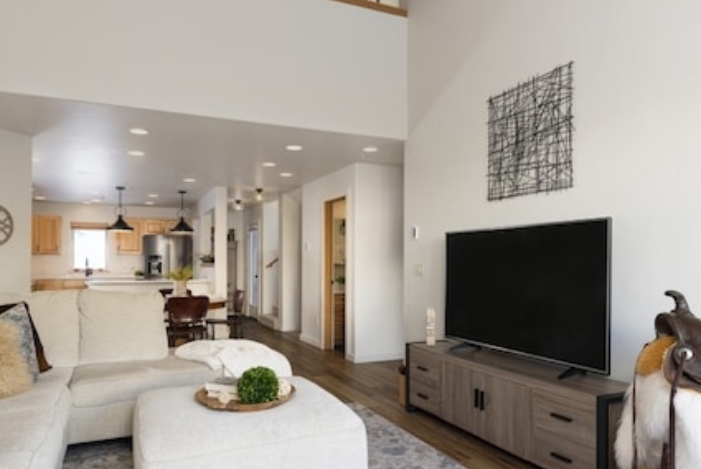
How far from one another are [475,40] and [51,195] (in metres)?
7.73

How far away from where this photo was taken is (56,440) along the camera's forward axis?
208cm

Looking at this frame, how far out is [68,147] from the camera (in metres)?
4.91

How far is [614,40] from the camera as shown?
9.62ft

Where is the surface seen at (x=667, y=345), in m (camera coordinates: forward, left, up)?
(1.97, -1.25, -0.45)

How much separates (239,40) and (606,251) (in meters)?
3.18

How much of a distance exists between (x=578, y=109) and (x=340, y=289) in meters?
4.14

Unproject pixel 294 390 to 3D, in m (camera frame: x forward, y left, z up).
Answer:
(2.40, 0.29, -0.80)

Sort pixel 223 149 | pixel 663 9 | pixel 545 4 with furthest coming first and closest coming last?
pixel 223 149, pixel 545 4, pixel 663 9

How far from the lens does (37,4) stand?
133 inches

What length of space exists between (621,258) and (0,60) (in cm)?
419

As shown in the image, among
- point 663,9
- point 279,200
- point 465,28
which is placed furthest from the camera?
point 279,200

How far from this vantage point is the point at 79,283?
8789 mm

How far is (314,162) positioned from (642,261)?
375 cm

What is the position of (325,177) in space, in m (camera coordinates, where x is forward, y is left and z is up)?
(6.48, 0.35, 0.75)

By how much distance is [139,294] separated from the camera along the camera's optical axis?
12.2ft

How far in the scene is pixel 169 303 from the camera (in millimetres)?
4424

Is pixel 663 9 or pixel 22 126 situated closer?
pixel 663 9

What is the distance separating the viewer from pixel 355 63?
4.62m

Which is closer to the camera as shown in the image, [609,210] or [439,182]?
[609,210]

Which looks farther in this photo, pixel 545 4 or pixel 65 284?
pixel 65 284

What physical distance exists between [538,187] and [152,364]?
292 centimetres

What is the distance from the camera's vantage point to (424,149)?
4526mm
